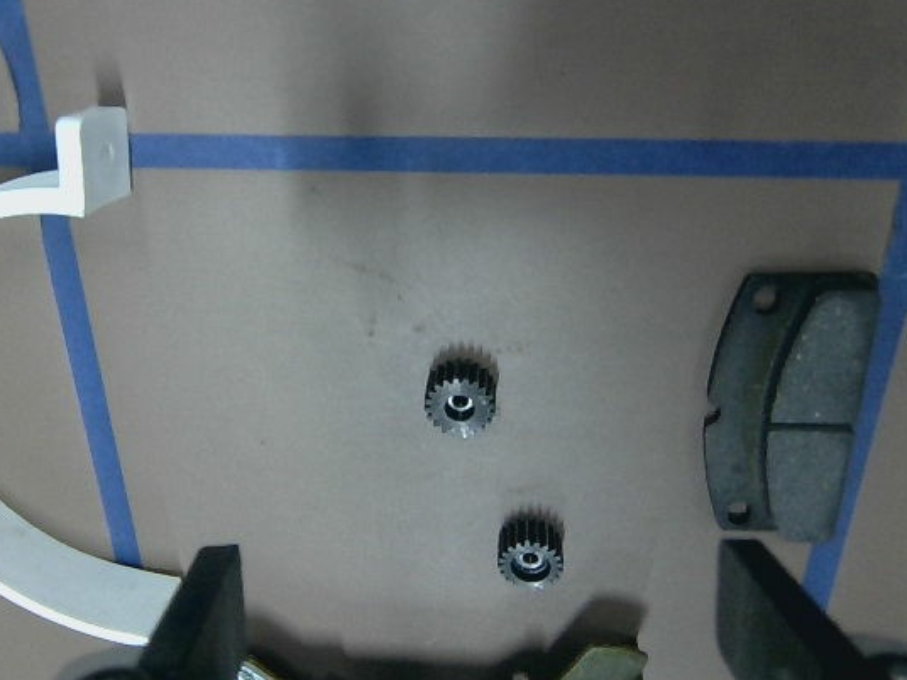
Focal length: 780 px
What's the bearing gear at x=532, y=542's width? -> approx. 2.1 cm
